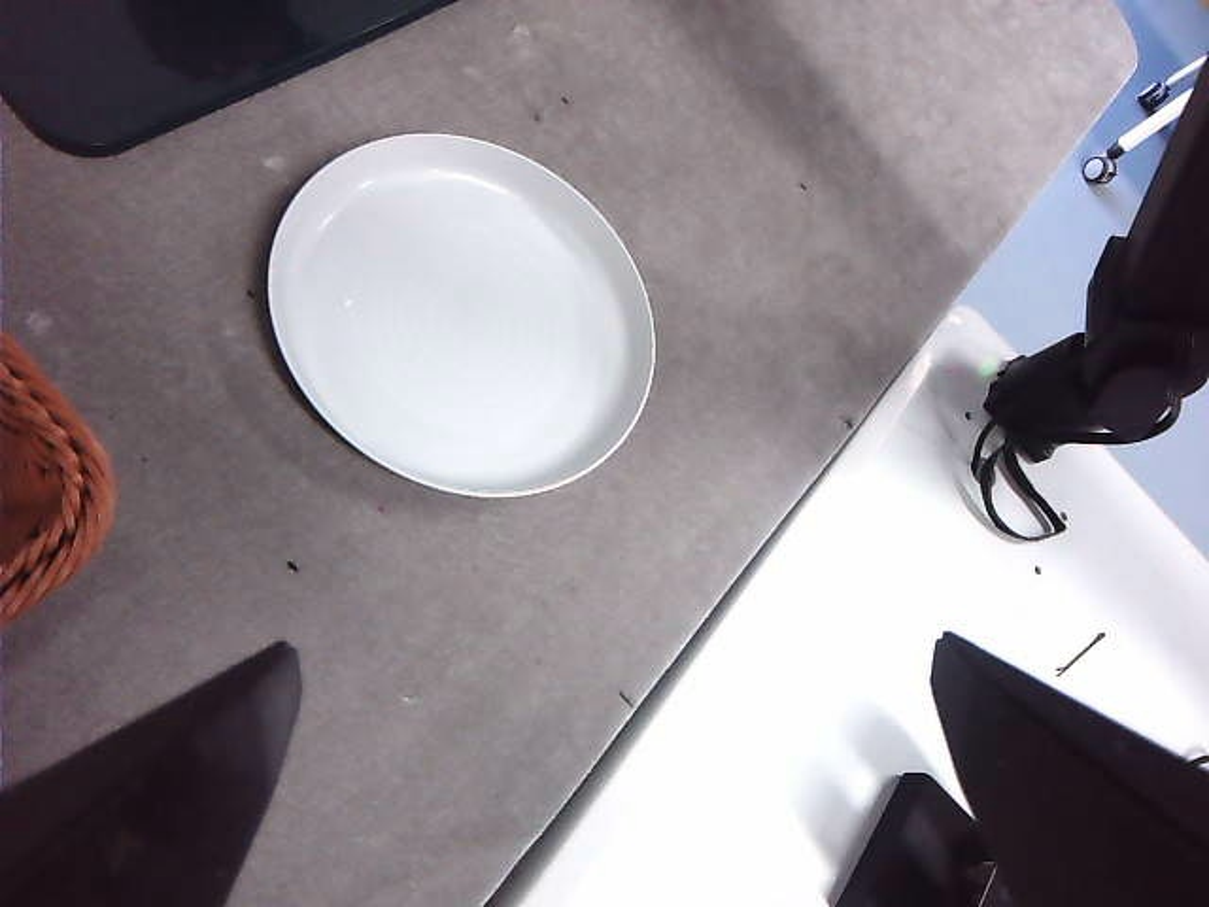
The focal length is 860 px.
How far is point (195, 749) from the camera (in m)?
0.096
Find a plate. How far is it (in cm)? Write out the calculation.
Pixel: (459, 307)
Edges: (319, 171), (605, 457)
Size in the image = √((605 − 319)² + (457 − 171)²) = 404 px
True size ≈ 18.8 cm
Depth = focal length × true size / size in the image = 860 × 18.8 / 404 = 40.0 cm
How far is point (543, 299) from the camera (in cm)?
44.2
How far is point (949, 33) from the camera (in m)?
0.691
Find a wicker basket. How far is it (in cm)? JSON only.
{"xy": [57, 477], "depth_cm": 27.4}
